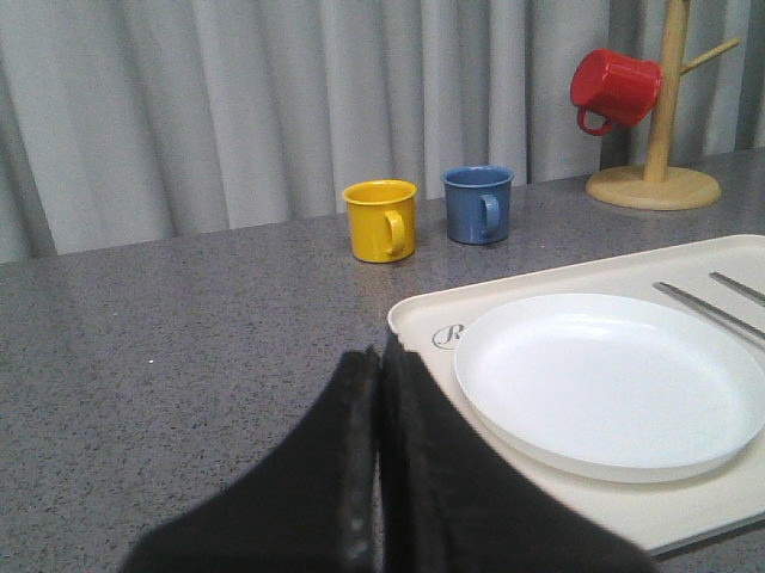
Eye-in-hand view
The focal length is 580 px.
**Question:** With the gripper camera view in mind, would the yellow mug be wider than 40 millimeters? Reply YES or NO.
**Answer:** YES

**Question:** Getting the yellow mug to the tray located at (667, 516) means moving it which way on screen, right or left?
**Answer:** Right

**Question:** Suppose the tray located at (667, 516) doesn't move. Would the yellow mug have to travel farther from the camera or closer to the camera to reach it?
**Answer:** Closer

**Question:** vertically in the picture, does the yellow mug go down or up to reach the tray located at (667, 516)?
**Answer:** Down

